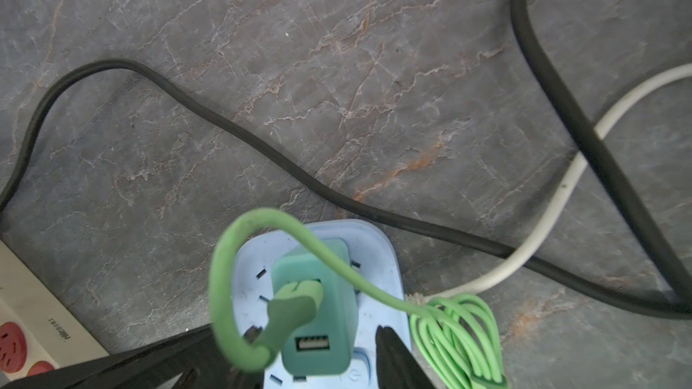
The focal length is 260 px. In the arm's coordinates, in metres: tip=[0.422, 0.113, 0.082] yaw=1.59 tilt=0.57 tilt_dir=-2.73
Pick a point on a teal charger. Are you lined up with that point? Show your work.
Teal charger: pixel (341, 314)
Where the gripper would land: (320, 339)
Gap right in the image: about 0.008 m
Gap up in the image: about 0.011 m
Image right, in the arm's axes = (cos(yaw), sin(yaw)) = (cos(1.59), sin(1.59)) = (-0.019, 1.000)
Image up, in the arm's axes = (-sin(yaw), cos(yaw)) = (-1.000, -0.019)
Move = gap right * image right + gap up * image up = 0.008 * (-0.019, 1.000) + 0.011 * (-1.000, -0.019) = (-0.011, 0.008) m
Target = tip + move = (0.422, 0.113) + (-0.011, 0.008) = (0.411, 0.121) m
Distance to move = sqrt((-0.011)^2 + 0.008^2) = 0.014 m
Lined up (within 0.02 m)? 0.014 < 0.02, so yes
